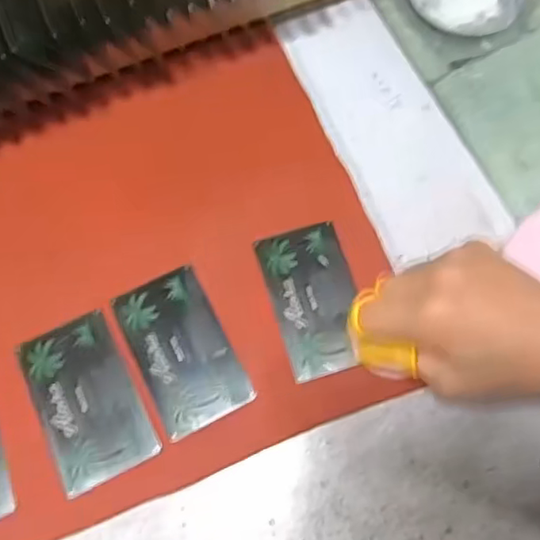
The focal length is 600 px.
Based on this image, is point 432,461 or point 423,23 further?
point 423,23

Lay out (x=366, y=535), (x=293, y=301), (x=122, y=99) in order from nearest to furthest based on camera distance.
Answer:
(x=366, y=535) < (x=293, y=301) < (x=122, y=99)

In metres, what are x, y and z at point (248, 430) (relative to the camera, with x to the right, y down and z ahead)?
(-0.011, 0.085, 0.316)

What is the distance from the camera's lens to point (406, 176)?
0.375 m

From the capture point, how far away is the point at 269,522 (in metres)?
0.305

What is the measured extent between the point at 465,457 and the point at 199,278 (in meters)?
0.177

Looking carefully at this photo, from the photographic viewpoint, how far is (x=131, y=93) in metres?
0.392

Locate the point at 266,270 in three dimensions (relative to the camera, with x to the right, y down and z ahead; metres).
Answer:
(-0.001, 0.000, 0.344)

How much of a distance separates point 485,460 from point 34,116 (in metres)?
0.321

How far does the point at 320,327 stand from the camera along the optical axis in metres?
0.330

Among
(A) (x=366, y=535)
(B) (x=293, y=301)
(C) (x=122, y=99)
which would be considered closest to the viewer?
(A) (x=366, y=535)

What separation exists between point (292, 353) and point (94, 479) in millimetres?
118

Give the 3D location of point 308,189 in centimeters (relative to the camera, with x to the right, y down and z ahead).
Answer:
(2.4, -5.0, 36.5)

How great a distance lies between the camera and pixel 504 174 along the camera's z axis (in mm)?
371

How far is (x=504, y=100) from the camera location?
39.4 cm

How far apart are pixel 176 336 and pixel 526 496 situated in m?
0.206

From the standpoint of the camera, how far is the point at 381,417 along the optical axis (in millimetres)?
318

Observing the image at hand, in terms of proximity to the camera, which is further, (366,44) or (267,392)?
(366,44)

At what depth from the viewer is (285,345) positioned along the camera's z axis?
0.328 meters

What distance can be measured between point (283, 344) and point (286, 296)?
28mm

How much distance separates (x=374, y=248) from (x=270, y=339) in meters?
0.083

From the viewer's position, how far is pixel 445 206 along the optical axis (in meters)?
0.366
